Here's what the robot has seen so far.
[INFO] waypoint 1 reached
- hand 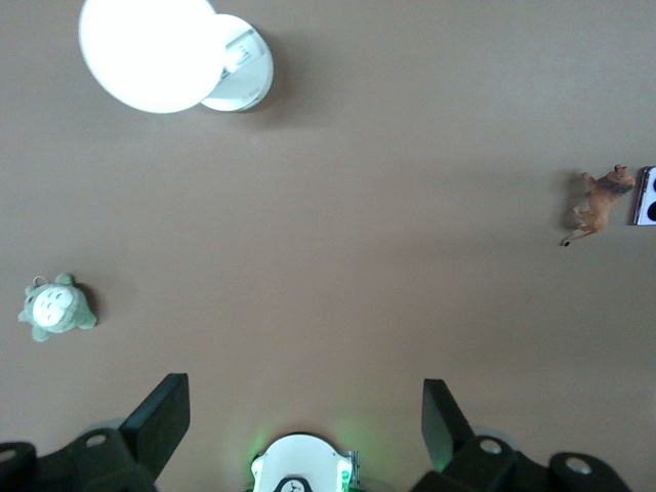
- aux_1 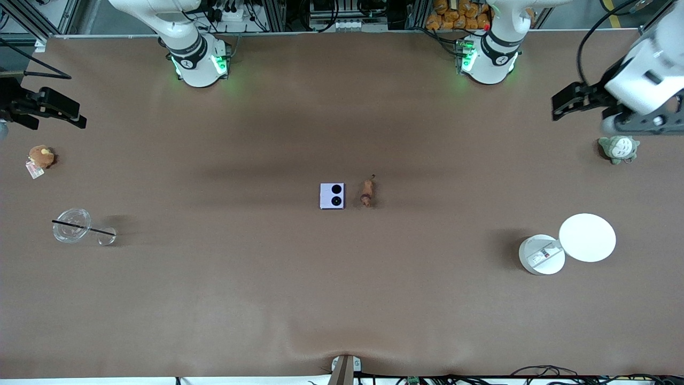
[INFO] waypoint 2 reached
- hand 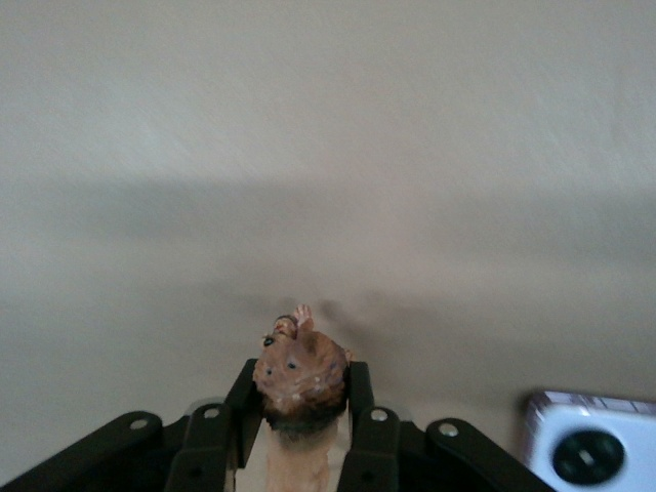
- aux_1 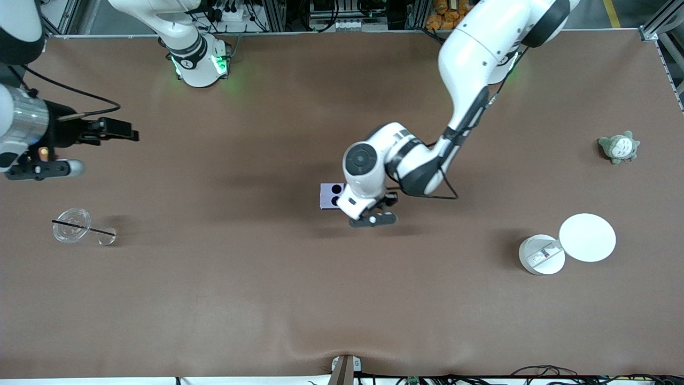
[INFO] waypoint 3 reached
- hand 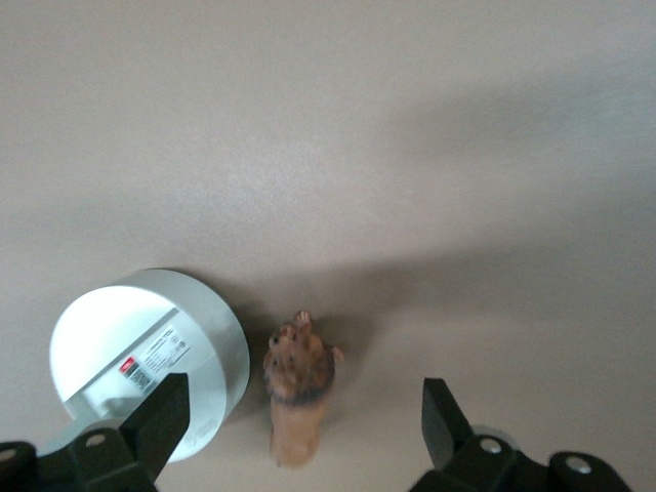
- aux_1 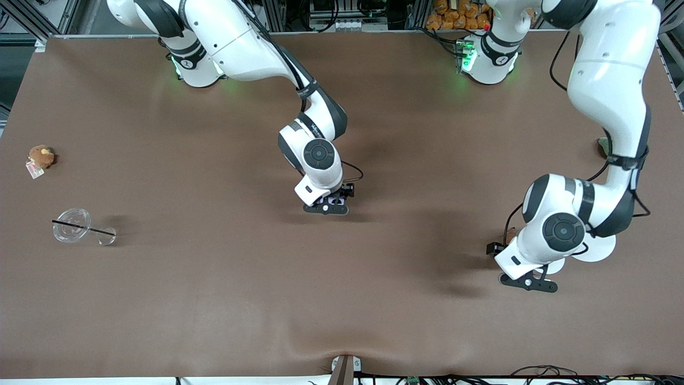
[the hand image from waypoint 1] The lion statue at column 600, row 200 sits 54 cm from the camera.
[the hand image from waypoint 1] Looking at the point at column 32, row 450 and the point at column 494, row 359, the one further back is the point at column 494, row 359.
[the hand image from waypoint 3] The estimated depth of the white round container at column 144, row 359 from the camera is 24 cm.
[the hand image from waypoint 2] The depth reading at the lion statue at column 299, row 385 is 13 cm.
